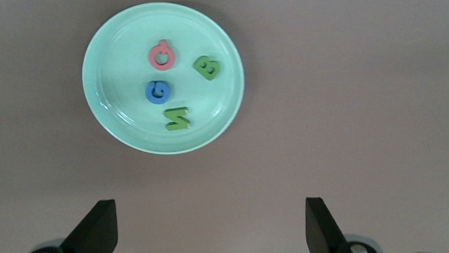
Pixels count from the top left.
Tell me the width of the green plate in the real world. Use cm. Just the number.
19.6
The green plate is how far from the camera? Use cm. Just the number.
40.9
